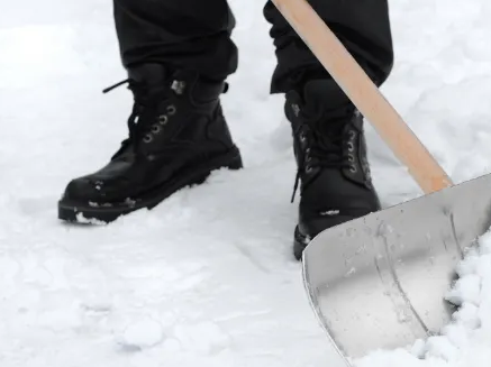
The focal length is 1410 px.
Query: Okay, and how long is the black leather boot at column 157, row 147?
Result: 0.33m.
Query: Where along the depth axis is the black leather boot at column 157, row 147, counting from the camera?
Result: 2.20m.
